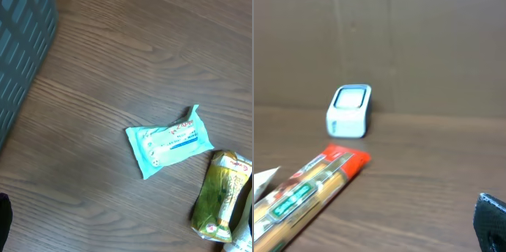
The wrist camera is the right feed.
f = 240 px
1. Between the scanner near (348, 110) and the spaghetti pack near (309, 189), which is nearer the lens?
spaghetti pack
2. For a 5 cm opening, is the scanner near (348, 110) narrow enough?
No
